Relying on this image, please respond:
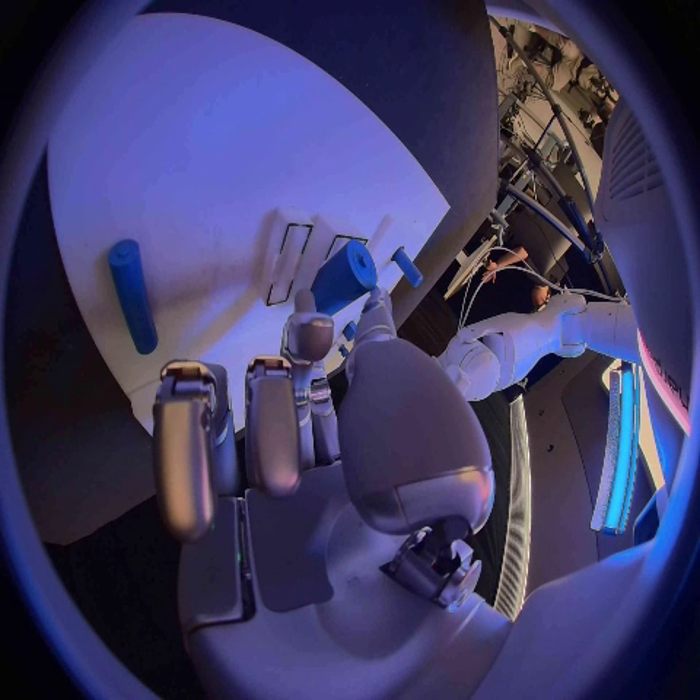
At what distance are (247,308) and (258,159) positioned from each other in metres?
0.09

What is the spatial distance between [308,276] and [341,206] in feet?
0.16

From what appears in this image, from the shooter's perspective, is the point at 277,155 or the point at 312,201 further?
the point at 312,201

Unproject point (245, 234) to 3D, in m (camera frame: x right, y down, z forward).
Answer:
(-0.055, -0.051, 0.095)

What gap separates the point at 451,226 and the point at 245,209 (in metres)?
0.39

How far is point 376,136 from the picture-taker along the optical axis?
0.10 m

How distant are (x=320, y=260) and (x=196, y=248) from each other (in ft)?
0.29

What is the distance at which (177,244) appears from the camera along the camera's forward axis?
0.07 metres

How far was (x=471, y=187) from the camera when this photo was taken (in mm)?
258

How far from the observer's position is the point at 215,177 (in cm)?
6.3

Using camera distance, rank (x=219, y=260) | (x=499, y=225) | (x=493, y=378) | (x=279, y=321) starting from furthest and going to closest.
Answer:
(x=499, y=225), (x=493, y=378), (x=279, y=321), (x=219, y=260)

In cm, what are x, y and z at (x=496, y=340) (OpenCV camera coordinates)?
(27.1, -1.2, 29.1)

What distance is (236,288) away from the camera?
0.12 meters

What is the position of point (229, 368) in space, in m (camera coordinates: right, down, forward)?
(-0.109, 0.015, 0.169)

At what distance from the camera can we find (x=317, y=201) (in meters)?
0.11

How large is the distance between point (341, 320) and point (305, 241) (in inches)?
6.40

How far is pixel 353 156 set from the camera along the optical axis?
0.339 feet

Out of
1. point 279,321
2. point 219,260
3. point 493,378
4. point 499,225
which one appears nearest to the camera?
point 219,260

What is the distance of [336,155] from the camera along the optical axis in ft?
0.31

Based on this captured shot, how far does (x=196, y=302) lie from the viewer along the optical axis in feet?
0.32

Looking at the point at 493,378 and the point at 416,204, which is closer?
the point at 416,204

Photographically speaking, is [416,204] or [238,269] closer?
[238,269]
